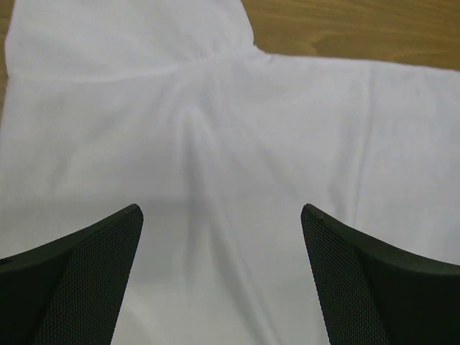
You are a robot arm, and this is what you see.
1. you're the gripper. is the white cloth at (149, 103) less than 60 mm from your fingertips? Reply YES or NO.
NO.
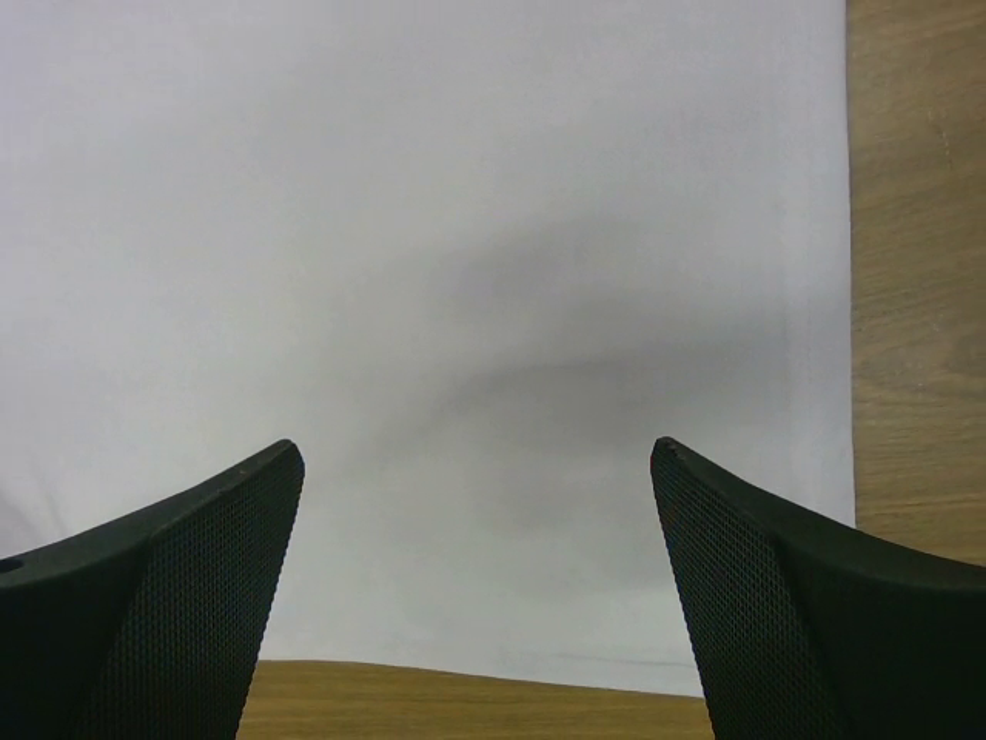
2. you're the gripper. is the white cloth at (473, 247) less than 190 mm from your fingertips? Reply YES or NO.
YES.
